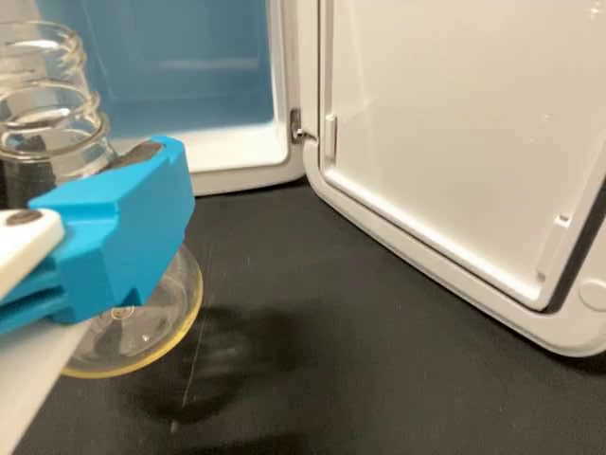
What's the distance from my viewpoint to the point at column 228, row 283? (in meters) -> Roughly 0.285m.
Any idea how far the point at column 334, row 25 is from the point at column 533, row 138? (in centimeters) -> Around 16.5cm.
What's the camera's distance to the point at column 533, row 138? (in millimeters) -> It's 193mm away.
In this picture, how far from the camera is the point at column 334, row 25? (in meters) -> Close to 0.292m.
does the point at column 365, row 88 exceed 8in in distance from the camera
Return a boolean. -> True
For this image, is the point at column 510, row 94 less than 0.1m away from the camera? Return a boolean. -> False
